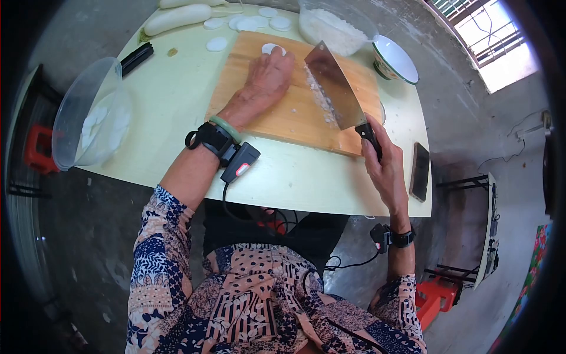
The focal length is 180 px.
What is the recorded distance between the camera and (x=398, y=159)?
0.825ft

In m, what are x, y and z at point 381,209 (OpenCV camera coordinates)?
(0.228, 0.083, 0.365)

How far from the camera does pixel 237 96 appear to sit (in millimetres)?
256

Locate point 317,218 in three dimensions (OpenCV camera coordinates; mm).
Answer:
(120, 150, 588)

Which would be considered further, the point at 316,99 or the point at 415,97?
the point at 415,97

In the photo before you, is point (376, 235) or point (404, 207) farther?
point (376, 235)

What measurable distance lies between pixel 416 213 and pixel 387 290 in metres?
0.23

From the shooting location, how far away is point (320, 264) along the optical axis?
0.47 m

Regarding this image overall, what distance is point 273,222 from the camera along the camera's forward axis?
20.86 inches

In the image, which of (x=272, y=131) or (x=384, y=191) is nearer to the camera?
(x=384, y=191)

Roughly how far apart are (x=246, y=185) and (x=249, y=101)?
0.14 meters

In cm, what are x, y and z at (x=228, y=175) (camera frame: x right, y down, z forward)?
(-8.0, 0.3, 27.0)

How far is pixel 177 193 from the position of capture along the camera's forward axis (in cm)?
22.7

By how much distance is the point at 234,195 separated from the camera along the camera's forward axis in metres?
0.30

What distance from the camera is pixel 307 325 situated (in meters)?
0.17

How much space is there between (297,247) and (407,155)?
0.40 m

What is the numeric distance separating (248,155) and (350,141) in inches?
8.24

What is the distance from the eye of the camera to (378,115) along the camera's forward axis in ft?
1.29

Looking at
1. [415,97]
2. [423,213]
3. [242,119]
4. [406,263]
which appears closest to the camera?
[242,119]

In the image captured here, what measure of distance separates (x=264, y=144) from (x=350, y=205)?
20.7 centimetres

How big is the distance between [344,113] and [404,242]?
11.72 inches

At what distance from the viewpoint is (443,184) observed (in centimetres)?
163.8

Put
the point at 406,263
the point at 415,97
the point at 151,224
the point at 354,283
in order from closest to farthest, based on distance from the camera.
the point at 151,224
the point at 406,263
the point at 415,97
the point at 354,283
